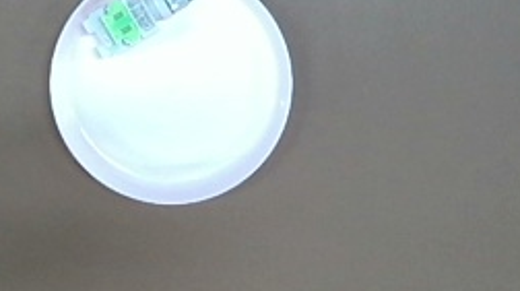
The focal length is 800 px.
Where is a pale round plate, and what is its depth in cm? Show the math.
Pixel: (172, 118)
Edges: (50, 83), (291, 83)
Size in pixels = 291 − 50 = 241 px
Actual size ≈ 18.4 cm
Distance from the camera = focal length × actual size ÷ size in pixels = 800 × 18.4 ÷ 241 = 61.1 cm
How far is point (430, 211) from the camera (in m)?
0.629
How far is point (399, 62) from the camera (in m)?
0.617
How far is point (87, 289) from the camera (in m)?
0.643
